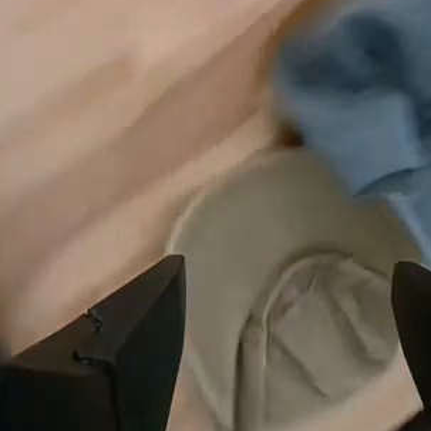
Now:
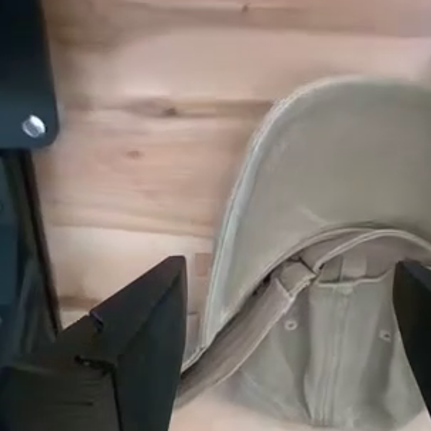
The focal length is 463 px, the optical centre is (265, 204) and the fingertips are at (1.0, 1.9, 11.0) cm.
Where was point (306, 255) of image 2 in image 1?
[253, 318]
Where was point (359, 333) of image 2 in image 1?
[323, 327]
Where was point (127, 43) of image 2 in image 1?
[39, 275]
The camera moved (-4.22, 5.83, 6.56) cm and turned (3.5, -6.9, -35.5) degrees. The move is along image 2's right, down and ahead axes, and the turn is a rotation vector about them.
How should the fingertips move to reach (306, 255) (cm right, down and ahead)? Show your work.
Match in image 1: (253, 318)
Lens distortion: small
Without the rotation = (253, 318) rotated by (-3.5, 6.9, 35.5) degrees = (232, 334)
Shift in y = 334 - 255 = 79 px
Pixels from centre = 334 - 204 = 130 px
Depth = (focal length * move down - pixels from centre * move ahead) / shift = (463 * 5.83 - 130 * 6.56) / 79 = (2699.29 - 852.8) / 79 = 1846.49 / 79 = 23.4 cm
Right of the camera = (x - centre x) * depth / focal length = (306 - 265) * 23.4 / 463 = 2.1 cm
Down from the camera = (y - centre y) * depth / focal length = (255 - 204) * 23.4 / 463 = 2.6 cm
From the fingertips = (right, down, depth) - fingertips = (2.1, 2.6, 23.4) - (1.0, 1.9, 11.0) = (1.1, 0.7, 12.4) cm
Would closing now pinch that exact spot? no
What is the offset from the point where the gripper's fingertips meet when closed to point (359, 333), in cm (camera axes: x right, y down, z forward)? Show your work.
Match in image 1: (323, 327)
Lens distortion: small
Without the rotation = (323, 327) rotated by (-3.5, 6.9, 35.5) degrees = (284, 386)
Shift in x = 284 - 359 = -75 px
Pixels from centre = 284 - 265 = 19 px
Depth = (focal length * move right - pixels from centre * move ahead) / shift = (463 * (-4.22) - 19 * 6.56) / (-75) = (-1953.86 - 124.64) / (-75) = -2078.5 / (-75) = 27.7 cm
Right of the camera = (x - centre x) * depth / focal length = (359 - 265) * 27.7 / 463 = 5.6 cm
Down from the camera = (y - centre y) * depth / focal length = (333 - 204) * 27.7 / 463 = 7.7 cm
From the fingertips = (right, down, depth) - fingertips = (5.6, 7.7, 27.7) - (1.0, 1.9, 11.0) = (4.6, 5.8, 16.7) cm
Would closing now pinch that exact spot? no
